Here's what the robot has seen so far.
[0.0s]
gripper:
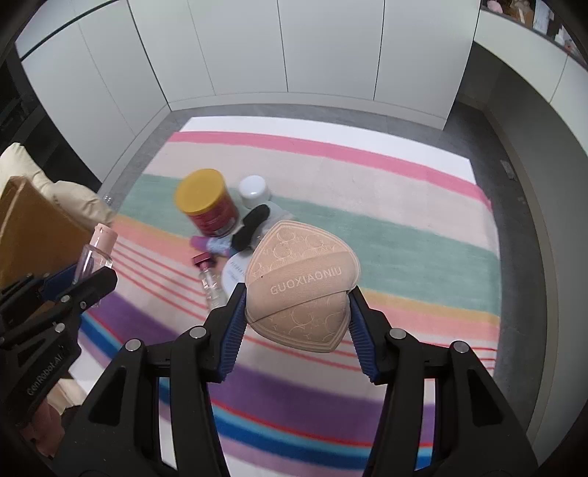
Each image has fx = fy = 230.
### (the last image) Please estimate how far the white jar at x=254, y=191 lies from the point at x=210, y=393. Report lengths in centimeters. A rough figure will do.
Around 22 centimeters.

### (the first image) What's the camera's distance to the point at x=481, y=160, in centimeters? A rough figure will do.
It's 88 centimeters away.

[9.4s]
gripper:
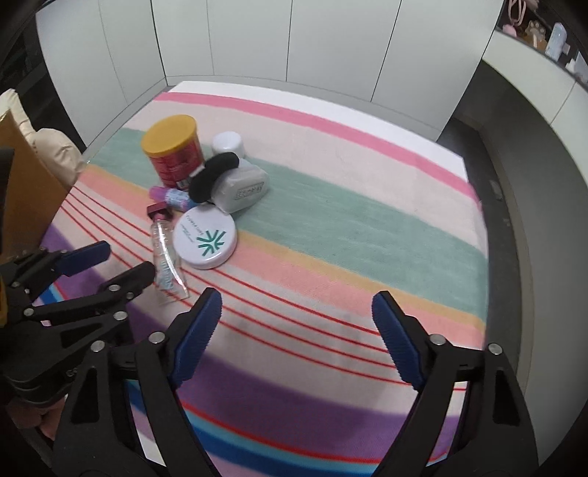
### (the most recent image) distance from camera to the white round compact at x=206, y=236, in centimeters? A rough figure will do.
Estimated at 17 centimeters.

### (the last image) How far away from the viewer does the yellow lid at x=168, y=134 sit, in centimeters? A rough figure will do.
The yellow lid at x=168, y=134 sits about 17 centimeters away.

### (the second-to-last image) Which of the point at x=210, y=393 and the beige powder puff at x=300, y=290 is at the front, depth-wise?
The beige powder puff at x=300, y=290, it seems.

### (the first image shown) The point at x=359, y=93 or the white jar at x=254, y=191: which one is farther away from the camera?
It would be the point at x=359, y=93.

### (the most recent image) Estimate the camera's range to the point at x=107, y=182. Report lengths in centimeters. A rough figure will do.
21 centimeters, roughly.

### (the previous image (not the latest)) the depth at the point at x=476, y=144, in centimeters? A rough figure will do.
Around 94 centimeters.

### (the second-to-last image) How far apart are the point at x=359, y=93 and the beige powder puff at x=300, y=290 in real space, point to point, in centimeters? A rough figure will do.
Straight line: 119 centimeters.

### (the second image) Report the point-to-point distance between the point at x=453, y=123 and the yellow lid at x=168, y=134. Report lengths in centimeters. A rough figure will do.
The distance is about 178 centimeters.

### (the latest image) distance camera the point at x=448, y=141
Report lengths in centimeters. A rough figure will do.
Estimated at 107 centimeters.

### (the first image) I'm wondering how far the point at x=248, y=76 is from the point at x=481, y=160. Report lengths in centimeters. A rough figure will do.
Roughly 137 centimeters in a straight line.

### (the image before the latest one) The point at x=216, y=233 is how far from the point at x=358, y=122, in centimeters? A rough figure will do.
The distance is about 105 centimeters.

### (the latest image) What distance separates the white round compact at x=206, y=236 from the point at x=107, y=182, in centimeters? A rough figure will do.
That's roughly 19 centimeters.

